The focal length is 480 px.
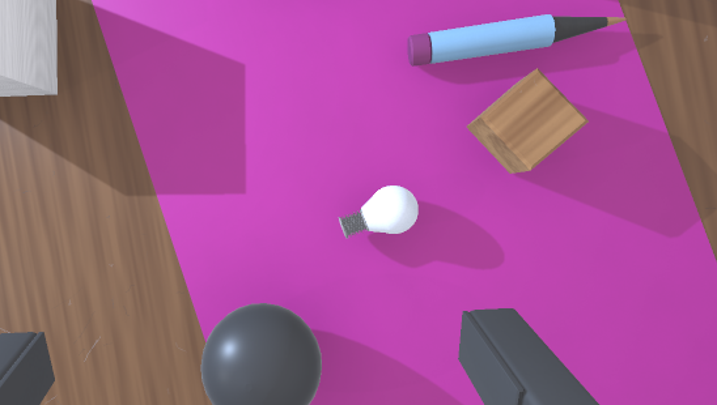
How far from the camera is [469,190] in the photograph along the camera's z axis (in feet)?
0.832

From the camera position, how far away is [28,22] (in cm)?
22.8

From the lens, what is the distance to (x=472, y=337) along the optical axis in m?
0.121

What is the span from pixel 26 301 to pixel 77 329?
0.035 m

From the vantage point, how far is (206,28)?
25.2 cm

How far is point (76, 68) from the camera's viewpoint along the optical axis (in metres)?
0.252

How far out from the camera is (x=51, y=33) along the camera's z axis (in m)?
0.247

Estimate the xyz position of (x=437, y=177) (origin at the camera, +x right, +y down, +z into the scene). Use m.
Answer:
(0.038, -0.013, 0.253)

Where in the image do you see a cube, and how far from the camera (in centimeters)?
(527, 123), 22.2 centimeters

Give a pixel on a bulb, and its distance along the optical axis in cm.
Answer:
[384, 213], 23.1 cm

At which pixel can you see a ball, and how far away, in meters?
[261,366], 0.199 meters

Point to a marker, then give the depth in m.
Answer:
(500, 37), 0.238 m

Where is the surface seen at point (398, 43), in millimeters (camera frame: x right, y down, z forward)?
(19, -81, 252)

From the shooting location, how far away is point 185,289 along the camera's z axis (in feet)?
0.833

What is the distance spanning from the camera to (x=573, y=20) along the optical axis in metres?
0.241
